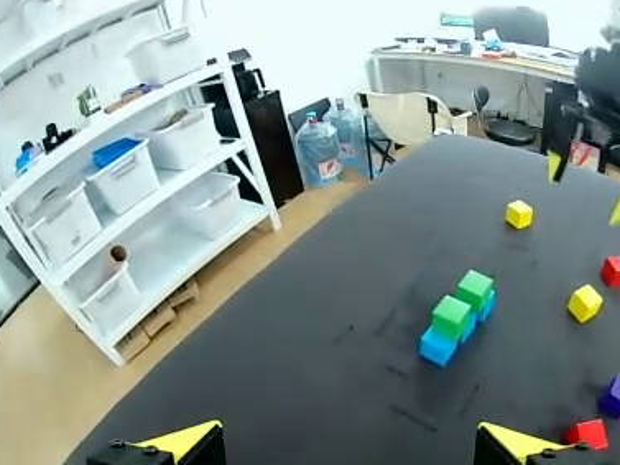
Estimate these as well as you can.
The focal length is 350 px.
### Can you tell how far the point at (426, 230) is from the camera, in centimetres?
51.5

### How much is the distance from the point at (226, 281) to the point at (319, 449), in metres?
1.470

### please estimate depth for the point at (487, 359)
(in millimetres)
316

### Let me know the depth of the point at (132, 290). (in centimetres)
141.2

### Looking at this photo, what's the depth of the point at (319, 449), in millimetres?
283

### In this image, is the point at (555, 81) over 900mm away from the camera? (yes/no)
yes

